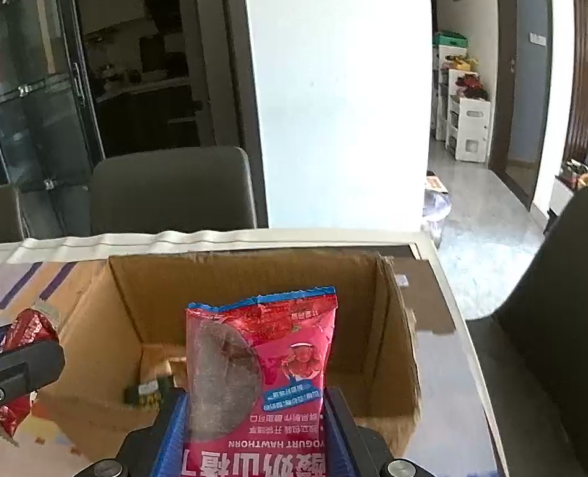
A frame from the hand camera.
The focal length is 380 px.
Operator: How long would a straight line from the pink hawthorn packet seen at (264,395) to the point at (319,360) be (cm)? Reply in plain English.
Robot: The segment joining the pink hawthorn packet seen at (264,395) and the point at (319,360) has a length of 2.0 cm.
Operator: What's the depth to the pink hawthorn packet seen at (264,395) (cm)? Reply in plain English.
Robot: Measured from the camera, the pink hawthorn packet seen at (264,395) is 10.6 cm away.
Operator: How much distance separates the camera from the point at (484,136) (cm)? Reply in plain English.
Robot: The range from the camera to the point at (484,136) is 310.5 cm.
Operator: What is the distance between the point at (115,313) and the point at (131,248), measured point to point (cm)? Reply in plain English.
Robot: The point at (131,248) lies at a distance from the point at (115,313) of about 34.6 cm.
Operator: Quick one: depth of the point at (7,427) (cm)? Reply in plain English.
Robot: The image puts the point at (7,427) at a depth of 10.7 cm.
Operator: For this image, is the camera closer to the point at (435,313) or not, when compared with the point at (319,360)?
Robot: No.
